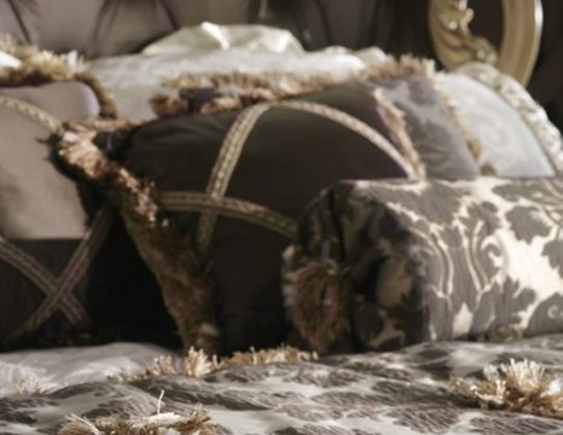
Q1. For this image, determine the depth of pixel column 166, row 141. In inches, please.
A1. about 94.1 in

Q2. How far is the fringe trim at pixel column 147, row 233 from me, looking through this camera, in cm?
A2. about 231.5 cm

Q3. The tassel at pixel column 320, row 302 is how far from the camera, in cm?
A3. about 218.6 cm

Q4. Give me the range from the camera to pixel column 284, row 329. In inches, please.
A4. about 89.9 in

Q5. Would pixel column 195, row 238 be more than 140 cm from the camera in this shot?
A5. yes

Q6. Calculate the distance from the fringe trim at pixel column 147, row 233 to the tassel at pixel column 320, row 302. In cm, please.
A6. about 26.9 cm

